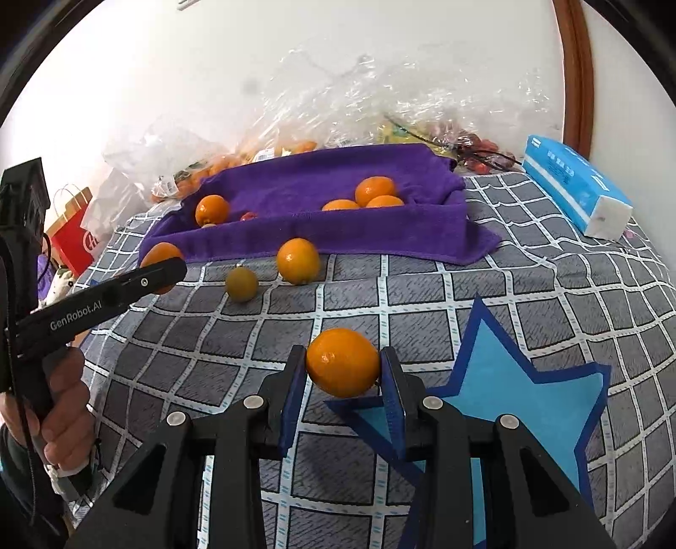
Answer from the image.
If a tape measure were stretched from the smooth orange at 341,361 to the smaller orange at 212,208, which way would it unroll in the image, right or left?
(1) left
(2) right
Answer:
(1)
Using top-left origin pixel coordinates, which of the smooth orange at 341,361 or the smaller orange at 212,208 has the minimum vertical coordinate?
(1) the smooth orange
(2) the smaller orange
Answer:
(2)
For a person standing where the camera is and facing the same way, which hand, left or right, is nearer to the smaller orange at 212,208?
(1) left
(2) right
Answer:
(1)
